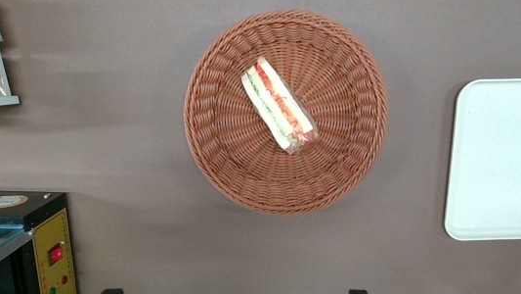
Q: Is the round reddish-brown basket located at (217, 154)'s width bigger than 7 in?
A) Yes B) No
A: A)
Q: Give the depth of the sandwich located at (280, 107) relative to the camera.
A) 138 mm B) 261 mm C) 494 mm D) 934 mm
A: C)
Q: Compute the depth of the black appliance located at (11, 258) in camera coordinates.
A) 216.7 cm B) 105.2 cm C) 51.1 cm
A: C)
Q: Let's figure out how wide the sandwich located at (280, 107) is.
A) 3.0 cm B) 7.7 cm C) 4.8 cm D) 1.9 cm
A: C)
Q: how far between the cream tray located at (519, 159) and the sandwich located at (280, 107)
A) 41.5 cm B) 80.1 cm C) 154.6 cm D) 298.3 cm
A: A)
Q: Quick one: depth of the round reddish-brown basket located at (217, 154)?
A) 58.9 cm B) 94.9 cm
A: A)
